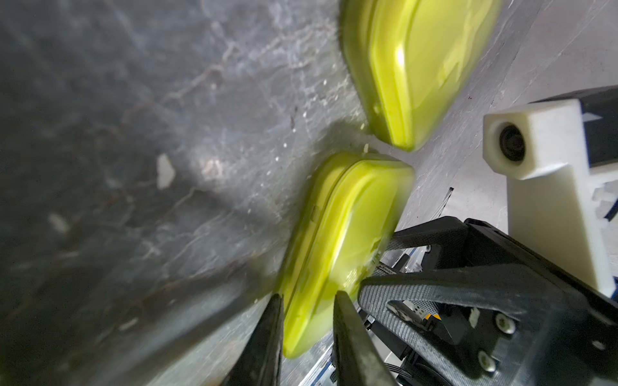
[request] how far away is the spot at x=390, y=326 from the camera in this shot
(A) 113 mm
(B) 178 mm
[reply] A
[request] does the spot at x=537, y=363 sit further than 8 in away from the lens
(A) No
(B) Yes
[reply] A
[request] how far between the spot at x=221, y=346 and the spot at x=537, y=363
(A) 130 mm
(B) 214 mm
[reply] A
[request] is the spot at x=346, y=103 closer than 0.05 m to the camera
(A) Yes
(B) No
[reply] B
